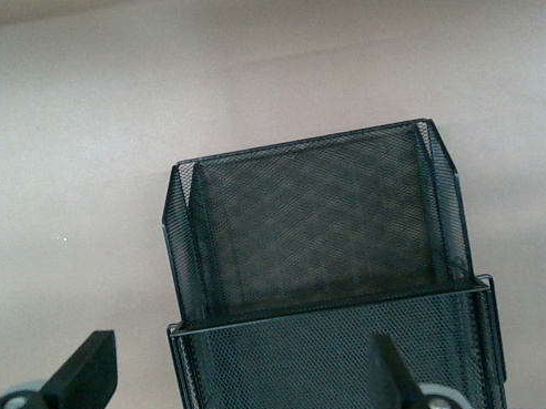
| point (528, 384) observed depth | 474 mm |
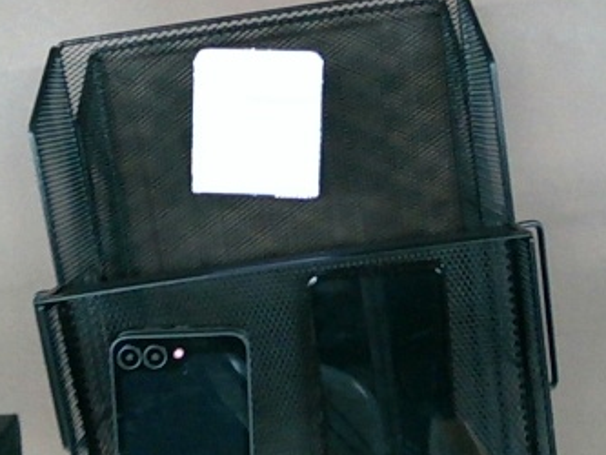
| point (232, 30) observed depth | 469 mm |
